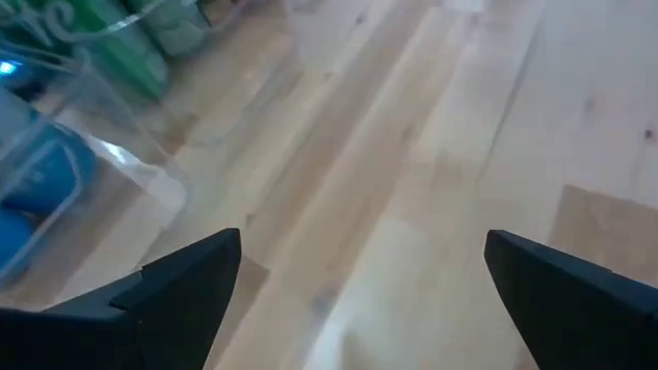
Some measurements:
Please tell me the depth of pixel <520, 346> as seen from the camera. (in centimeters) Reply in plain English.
15.2 cm, roughly.
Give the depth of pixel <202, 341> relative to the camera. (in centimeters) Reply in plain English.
It's about 8.4 cm away.
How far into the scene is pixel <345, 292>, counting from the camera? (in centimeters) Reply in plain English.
About 18.3 cm from the camera.
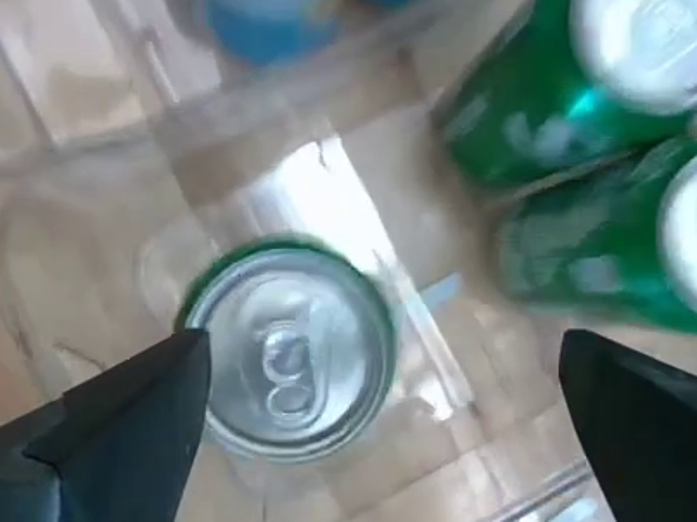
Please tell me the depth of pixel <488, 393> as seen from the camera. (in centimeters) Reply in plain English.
27.6 cm, roughly.
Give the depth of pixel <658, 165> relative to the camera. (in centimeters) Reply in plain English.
It's about 16.4 cm away.
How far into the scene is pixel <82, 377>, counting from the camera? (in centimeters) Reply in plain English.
About 25.4 cm from the camera.
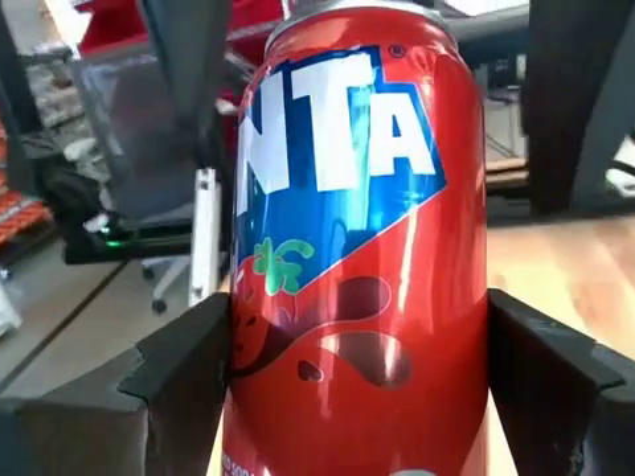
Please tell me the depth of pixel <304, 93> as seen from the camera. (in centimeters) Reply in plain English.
8.8 cm, roughly.
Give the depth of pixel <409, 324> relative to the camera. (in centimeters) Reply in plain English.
It's about 8.0 cm away.
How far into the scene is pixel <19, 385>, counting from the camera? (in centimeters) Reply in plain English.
About 165.0 cm from the camera.
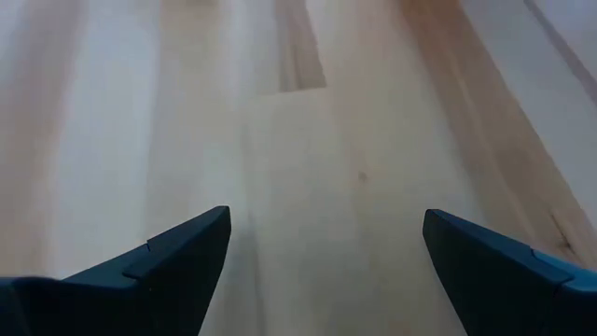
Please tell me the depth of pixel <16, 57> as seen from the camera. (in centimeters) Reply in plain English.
15.9 cm, roughly.
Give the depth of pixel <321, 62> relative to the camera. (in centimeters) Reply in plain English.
It's about 15.5 cm away.
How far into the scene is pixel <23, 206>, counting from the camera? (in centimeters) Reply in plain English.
About 12.2 cm from the camera.
